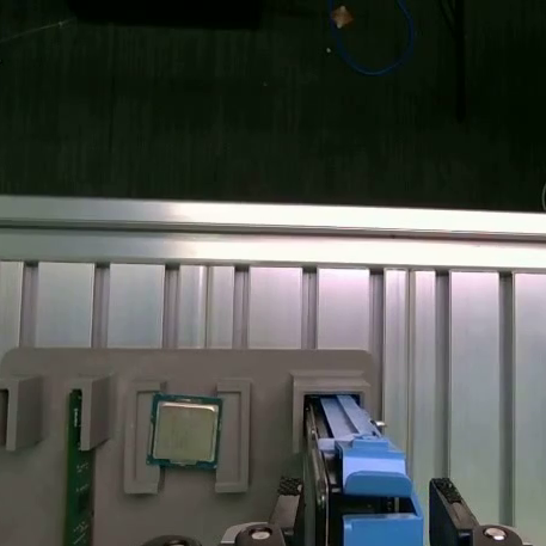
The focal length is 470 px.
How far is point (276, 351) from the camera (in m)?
0.27
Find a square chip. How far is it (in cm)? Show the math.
Position in the image: (184, 421)
Edge pixels: (182, 466), (187, 396)
Size in the image = sqrt((187 - 182)^2 + (466 - 396)^2) = 70 px
True size: about 3.7 cm
Depth = focal length * true size / size in the image = 470 * 3.7 / 70 = 24.8 cm
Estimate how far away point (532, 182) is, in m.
1.14
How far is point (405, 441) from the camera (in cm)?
27.5
